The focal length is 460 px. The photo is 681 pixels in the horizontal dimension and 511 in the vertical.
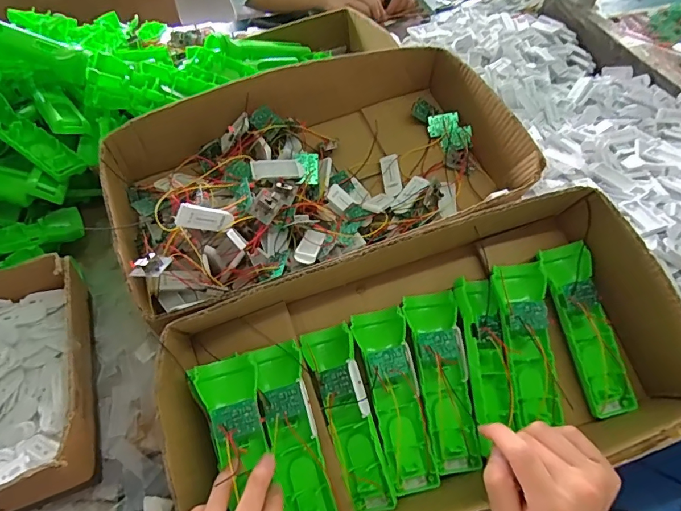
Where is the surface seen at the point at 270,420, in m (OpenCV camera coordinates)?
(-0.061, 0.143, 0.394)

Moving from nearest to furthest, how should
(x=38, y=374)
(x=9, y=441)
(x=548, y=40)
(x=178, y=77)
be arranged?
(x=9, y=441)
(x=38, y=374)
(x=178, y=77)
(x=548, y=40)

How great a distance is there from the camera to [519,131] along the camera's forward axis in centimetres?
49.4

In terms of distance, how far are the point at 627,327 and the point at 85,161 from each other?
61.2cm

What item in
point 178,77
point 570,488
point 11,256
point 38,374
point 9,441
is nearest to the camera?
point 570,488

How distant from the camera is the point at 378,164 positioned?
54.9cm

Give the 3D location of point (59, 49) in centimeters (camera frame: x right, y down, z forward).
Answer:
(-35.4, -25.9, 55.4)

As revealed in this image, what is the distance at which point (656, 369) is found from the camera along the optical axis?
438 millimetres

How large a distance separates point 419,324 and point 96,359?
0.328 meters

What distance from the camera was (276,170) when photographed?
0.473 m

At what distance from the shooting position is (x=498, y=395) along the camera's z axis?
44.2 centimetres

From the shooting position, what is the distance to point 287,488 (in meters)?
0.388

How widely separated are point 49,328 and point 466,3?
1.020 m

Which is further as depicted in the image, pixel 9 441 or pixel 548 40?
pixel 548 40

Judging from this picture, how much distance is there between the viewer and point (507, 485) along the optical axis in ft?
1.099

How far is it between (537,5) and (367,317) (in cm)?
81.5

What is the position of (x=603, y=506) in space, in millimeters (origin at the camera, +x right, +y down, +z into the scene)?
(179, 171, 322)

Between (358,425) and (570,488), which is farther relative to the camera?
(358,425)

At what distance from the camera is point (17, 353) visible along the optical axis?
424mm

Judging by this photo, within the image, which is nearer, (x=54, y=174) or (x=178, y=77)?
(x=54, y=174)

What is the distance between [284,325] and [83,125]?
0.344 metres

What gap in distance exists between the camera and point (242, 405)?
372 mm

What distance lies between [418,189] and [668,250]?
0.267 m
